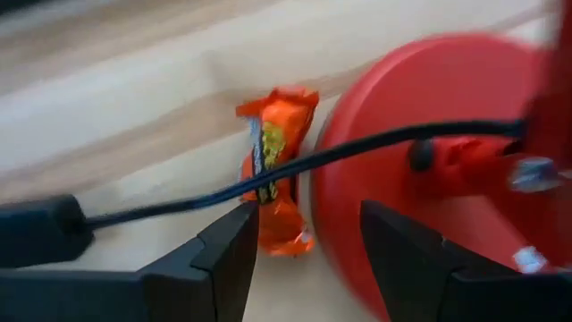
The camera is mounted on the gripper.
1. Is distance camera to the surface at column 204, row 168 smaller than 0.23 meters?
yes
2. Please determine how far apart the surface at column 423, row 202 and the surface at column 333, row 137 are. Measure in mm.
They're about 46 millimeters apart.
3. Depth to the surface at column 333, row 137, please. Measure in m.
Depth: 0.121 meters.
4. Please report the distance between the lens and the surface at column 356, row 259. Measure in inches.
Close to 4.7 inches.
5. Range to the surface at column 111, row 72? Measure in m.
Somewhere near 0.141 meters.
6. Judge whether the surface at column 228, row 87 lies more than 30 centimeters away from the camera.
no
